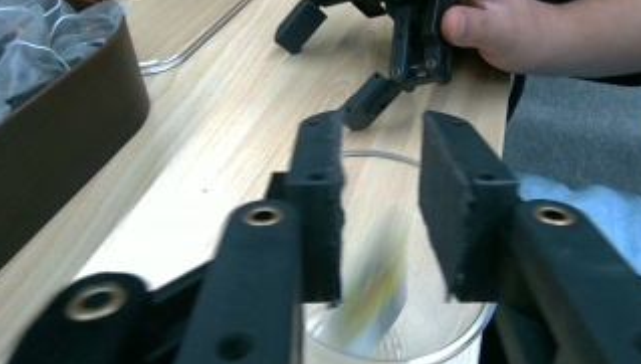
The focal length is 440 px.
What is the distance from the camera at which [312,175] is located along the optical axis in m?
0.086

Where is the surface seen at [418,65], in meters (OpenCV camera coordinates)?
(0.058, -0.069, 0.251)

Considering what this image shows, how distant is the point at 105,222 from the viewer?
235 millimetres

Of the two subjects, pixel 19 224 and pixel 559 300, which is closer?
pixel 559 300

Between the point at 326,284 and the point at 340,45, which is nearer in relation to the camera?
the point at 326,284

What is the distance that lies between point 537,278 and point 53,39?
257 millimetres

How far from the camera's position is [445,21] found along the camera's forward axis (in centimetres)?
24.2

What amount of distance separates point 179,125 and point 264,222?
222 millimetres

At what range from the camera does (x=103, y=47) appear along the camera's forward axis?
228 mm

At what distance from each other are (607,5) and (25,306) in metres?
0.380

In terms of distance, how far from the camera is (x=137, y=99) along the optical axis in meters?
0.269

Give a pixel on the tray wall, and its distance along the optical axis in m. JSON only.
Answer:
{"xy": [37, 151], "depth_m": 0.212}

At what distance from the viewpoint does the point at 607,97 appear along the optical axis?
4.287 ft

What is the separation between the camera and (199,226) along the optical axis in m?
0.235

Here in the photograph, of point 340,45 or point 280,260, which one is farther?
point 340,45

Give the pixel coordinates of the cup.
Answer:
(449, 346)

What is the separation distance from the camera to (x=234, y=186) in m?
0.253

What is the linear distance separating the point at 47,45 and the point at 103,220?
93mm

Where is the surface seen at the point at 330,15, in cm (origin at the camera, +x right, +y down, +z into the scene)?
(0.9, -14.7, 37.7)
